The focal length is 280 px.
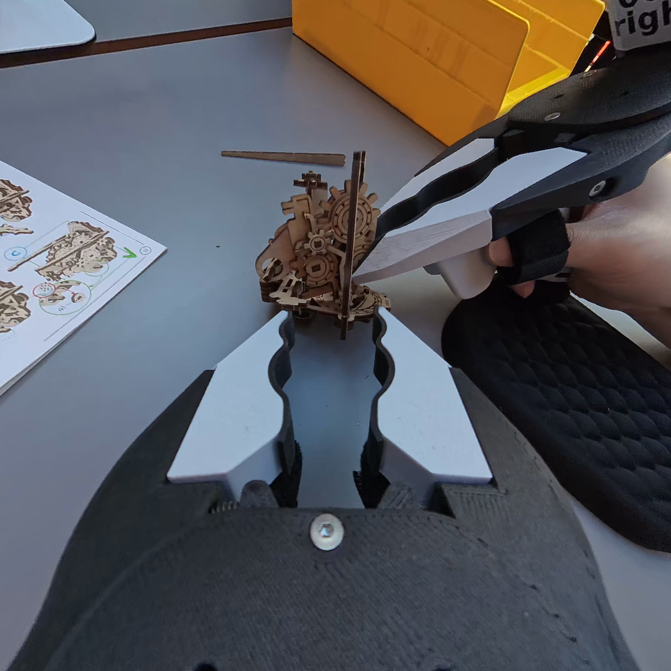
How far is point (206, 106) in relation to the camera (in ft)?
0.838

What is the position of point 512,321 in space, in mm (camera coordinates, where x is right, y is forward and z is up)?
(120, 191, 9)

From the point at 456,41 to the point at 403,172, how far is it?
0.109 metres

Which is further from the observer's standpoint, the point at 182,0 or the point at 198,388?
the point at 182,0

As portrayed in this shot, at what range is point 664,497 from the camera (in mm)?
154

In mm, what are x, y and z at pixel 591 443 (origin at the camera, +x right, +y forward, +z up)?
(145, 160, -61)

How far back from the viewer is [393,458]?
69mm

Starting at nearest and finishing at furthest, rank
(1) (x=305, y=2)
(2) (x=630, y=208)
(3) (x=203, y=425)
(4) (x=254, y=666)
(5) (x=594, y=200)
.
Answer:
(4) (x=254, y=666)
(3) (x=203, y=425)
(5) (x=594, y=200)
(2) (x=630, y=208)
(1) (x=305, y=2)

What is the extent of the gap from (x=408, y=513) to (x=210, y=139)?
29.5 centimetres

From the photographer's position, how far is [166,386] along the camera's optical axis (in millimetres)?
146

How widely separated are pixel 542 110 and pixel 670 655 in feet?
0.891

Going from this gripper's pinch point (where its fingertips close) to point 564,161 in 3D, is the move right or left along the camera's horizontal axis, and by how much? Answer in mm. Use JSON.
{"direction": "right", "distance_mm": 91}

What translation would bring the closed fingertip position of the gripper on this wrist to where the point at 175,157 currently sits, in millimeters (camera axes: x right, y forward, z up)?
(-124, 67, 124)

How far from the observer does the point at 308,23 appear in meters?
0.328

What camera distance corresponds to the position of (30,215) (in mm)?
173

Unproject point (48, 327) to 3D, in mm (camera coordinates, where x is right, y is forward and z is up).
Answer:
(-149, 146, 4)

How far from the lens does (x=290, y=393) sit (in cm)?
15.8

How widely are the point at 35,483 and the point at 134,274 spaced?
0.112m

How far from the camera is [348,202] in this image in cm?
12.1

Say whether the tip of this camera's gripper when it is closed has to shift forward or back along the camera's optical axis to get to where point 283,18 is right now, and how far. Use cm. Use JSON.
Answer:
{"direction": "forward", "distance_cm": 21.5}

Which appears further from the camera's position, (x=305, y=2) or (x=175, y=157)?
(x=305, y=2)

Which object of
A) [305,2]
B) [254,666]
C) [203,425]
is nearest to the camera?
[254,666]

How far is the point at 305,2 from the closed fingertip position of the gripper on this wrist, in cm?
39.6

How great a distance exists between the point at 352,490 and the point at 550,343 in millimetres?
161

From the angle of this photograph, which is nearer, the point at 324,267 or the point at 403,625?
the point at 403,625

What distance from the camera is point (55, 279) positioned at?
0.159m

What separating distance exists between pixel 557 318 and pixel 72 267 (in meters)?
0.314
